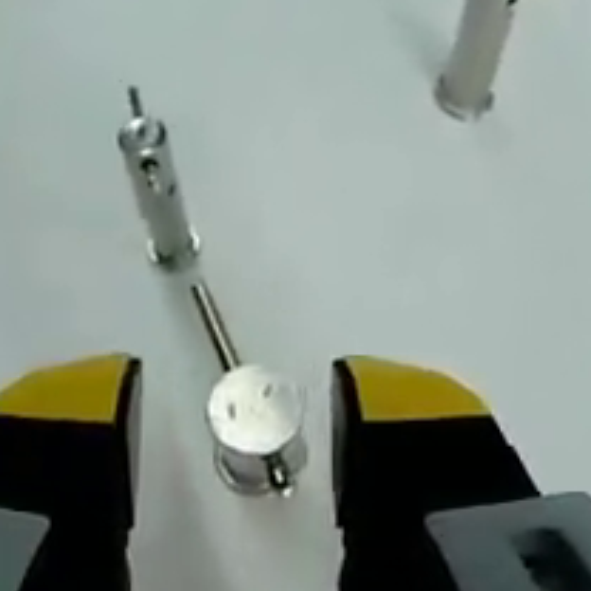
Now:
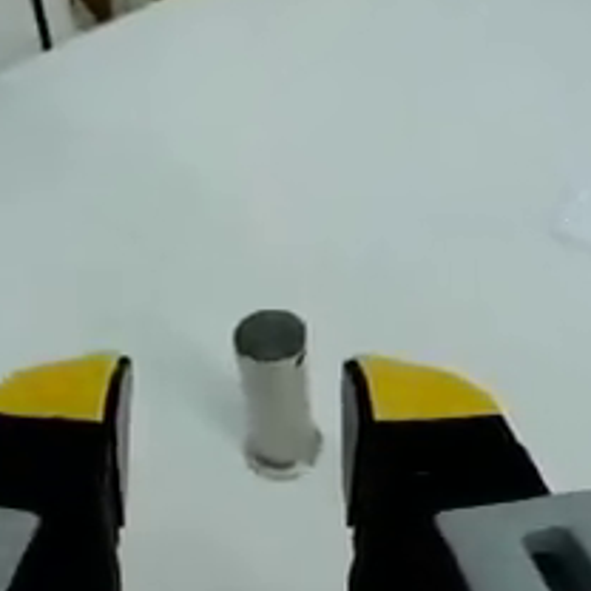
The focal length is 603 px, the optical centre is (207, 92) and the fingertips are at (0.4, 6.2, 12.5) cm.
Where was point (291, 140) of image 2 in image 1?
out of view
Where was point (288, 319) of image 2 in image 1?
out of view
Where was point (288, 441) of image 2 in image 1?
[476, 81]
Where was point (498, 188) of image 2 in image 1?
out of view
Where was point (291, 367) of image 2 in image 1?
[504, 8]
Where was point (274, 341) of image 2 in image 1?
out of view
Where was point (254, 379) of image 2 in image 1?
[471, 11]
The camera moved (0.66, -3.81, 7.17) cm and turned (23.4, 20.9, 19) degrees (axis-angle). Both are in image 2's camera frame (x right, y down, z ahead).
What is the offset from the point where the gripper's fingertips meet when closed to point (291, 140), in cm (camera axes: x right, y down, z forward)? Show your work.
Same point in image 1: out of view, so can't triangulate
Depth: about 34.8 cm
Right of the camera = (x - centre x) * depth / focal length = (291 - 207) * 34.8 / 603 = 4.8 cm
Down from the camera = (y - centre y) * depth / focal length = (140 - 92) * 34.8 / 603 = 2.8 cm
Offset = (right, down, depth) - fingertips = (4.8, 2.8, 34.8) - (0.4, 6.2, 12.5) = (4.4, -3.4, 22.3) cm
Between the fingers? no
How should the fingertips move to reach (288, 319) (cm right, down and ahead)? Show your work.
Same point in image 1: out of view, so can't triangulate
Depth: about 15.1 cm
Right of the camera: about 2.1 cm
Down from the camera: about 6.0 cm
Offset = (right, down, depth) - fingertips = (2.1, 6.0, 15.1) - (0.4, 6.2, 12.5) = (1.7, -0.2, 2.6) cm
Between the fingers? no
